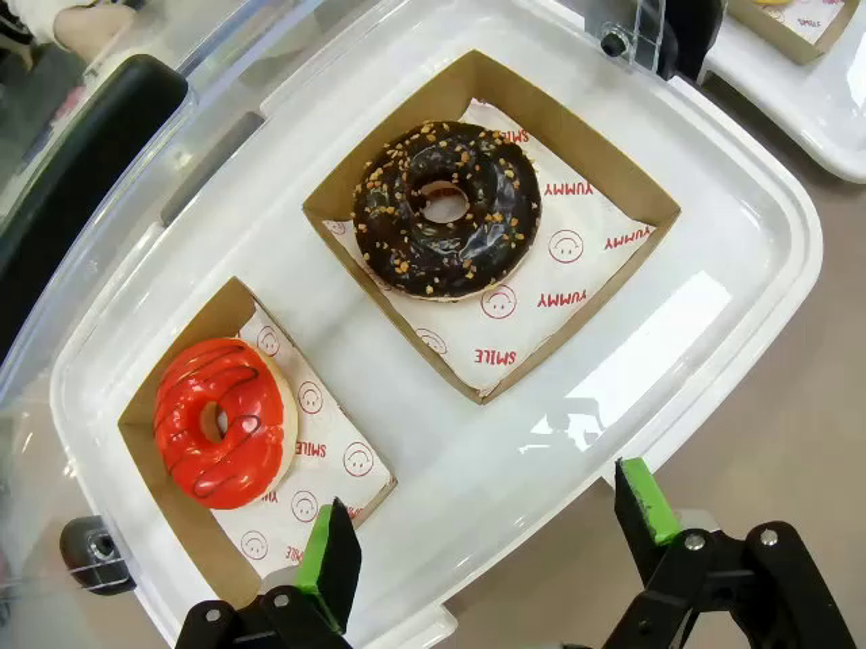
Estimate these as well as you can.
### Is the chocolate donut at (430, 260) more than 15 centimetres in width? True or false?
false

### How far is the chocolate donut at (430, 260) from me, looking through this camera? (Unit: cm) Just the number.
22.3

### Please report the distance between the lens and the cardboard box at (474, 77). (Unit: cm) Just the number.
24.3

